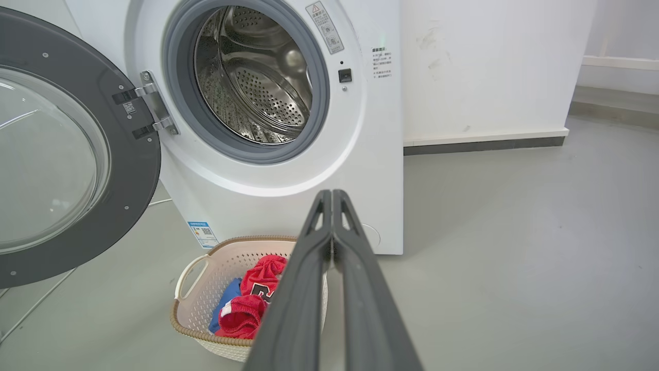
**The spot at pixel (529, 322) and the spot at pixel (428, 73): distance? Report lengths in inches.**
~32.8 in.

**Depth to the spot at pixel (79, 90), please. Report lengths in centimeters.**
~43.6 cm.

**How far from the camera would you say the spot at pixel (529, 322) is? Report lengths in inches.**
~19.8 in.

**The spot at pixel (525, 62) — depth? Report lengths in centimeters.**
~87.5 cm.

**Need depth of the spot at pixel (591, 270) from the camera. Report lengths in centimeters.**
~56.2 cm.

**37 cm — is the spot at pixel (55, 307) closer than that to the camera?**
No.

